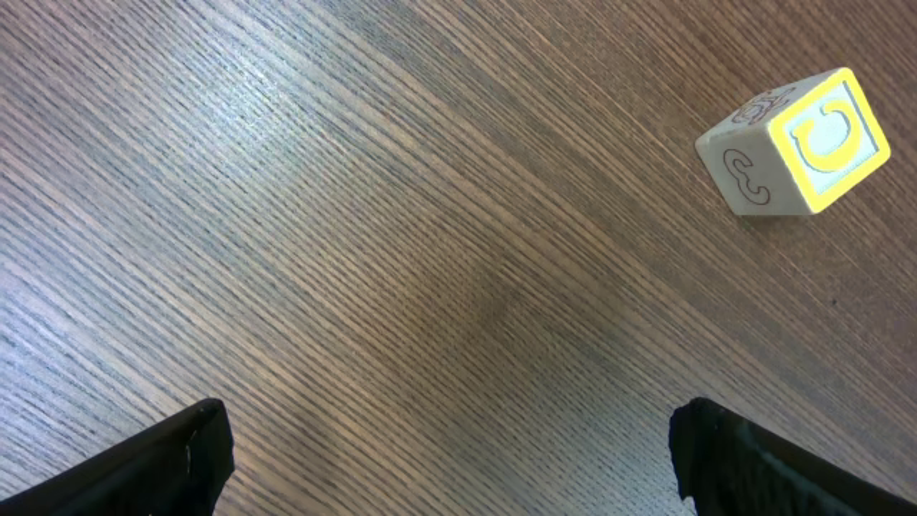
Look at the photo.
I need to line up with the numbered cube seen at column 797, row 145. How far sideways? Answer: Right: 9 cm.
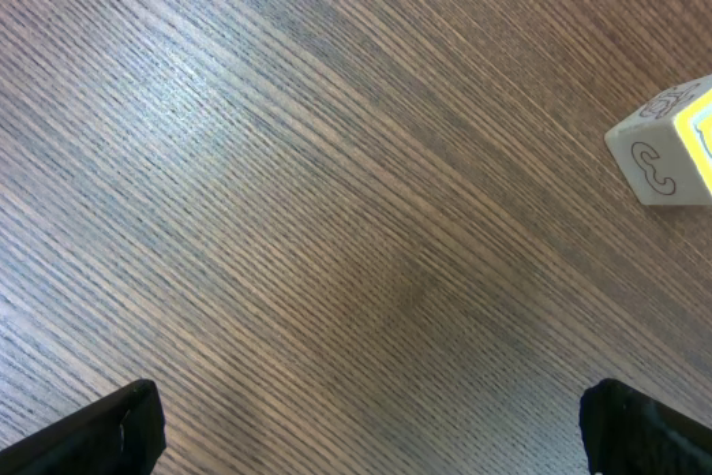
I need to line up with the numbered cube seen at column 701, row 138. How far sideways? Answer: Right: 9 cm.
